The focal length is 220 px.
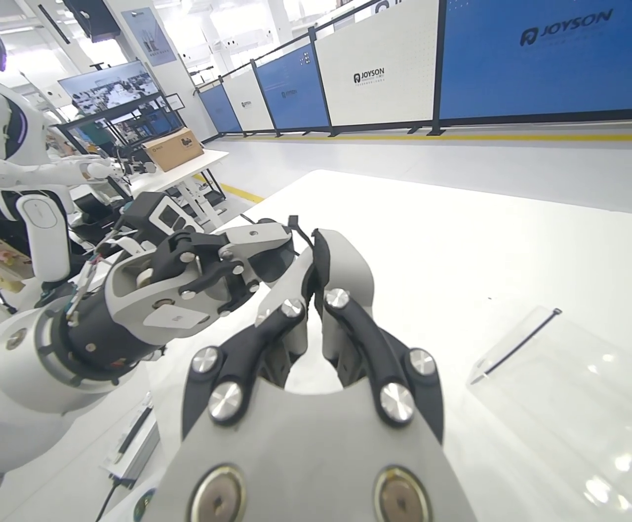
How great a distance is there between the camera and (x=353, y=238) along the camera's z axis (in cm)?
40.7

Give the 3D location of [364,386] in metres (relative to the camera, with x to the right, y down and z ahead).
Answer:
(0.010, 0.041, 0.064)

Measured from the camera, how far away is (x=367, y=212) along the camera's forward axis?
45.2 centimetres

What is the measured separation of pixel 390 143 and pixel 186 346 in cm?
234.5

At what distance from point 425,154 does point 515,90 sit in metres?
0.68

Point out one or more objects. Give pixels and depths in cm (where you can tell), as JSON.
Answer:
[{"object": "zip tie", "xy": [299, 228]}, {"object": "clear plastic sheet", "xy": [568, 365]}, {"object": "metal rail", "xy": [143, 447], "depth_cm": 74.8}]

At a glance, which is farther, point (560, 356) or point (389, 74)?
point (389, 74)

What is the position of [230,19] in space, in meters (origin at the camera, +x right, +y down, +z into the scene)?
(-1.724, -3.908, 3.804)

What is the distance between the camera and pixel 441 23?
1.60 meters

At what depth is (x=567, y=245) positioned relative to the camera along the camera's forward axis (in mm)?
284

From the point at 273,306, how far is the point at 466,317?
253 millimetres

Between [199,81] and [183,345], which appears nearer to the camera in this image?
[183,345]

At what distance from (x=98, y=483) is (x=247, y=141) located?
415.3cm

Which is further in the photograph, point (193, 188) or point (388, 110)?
point (388, 110)

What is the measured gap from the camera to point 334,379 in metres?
0.24

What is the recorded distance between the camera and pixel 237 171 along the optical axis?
9.498 ft

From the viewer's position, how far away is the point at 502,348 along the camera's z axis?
220 mm

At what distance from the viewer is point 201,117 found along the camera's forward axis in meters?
4.19
